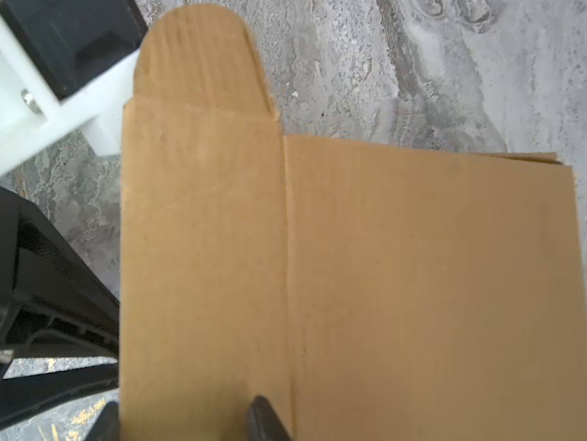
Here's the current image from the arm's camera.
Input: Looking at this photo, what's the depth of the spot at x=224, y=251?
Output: 0.093 m
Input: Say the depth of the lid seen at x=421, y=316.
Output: 0.145 m
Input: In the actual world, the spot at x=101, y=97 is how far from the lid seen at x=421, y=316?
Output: 0.125 m
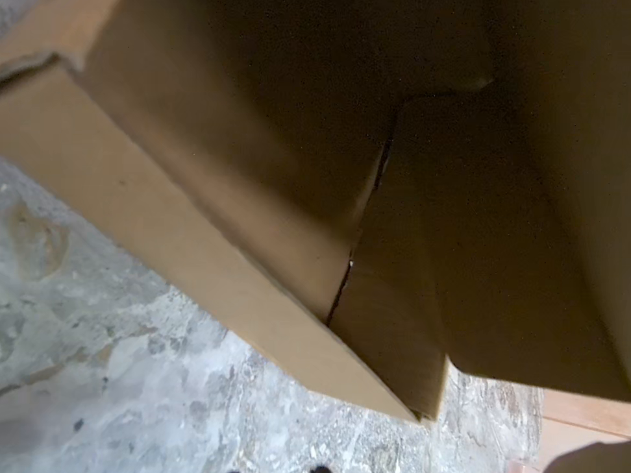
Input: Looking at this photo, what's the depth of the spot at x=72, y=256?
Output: 0.102 m
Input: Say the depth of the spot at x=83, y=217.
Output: 0.102 m
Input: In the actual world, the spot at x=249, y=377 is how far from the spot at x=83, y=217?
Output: 0.079 m
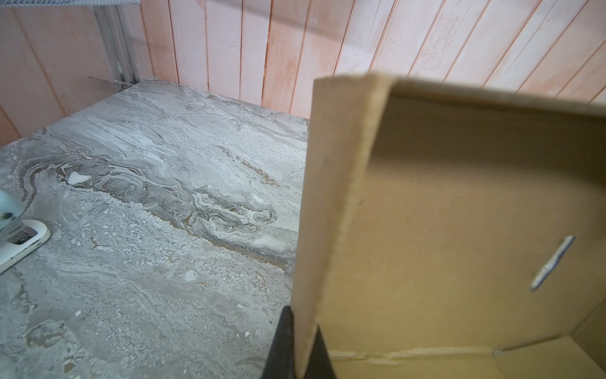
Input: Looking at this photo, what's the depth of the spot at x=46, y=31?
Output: 0.335 m
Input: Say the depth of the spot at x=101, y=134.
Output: 0.294 m
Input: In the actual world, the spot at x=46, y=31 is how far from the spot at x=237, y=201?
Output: 0.414 m
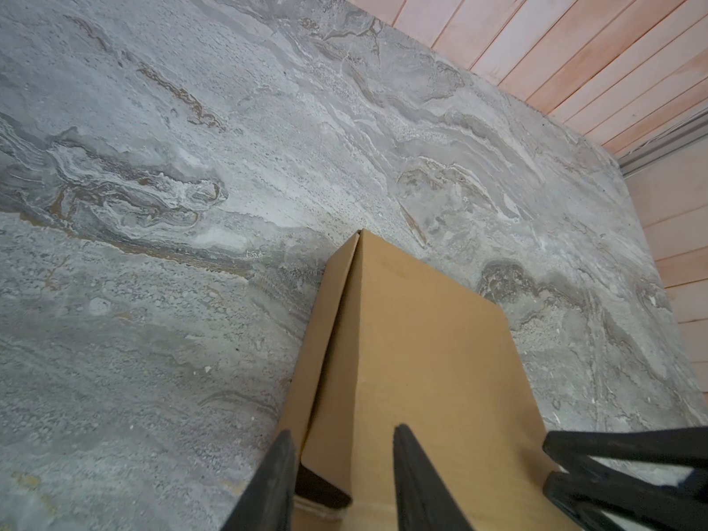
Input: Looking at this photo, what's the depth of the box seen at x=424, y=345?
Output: 0.179 m
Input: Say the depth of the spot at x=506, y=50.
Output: 0.452 m
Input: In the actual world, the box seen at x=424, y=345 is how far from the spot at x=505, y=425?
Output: 0.065 m
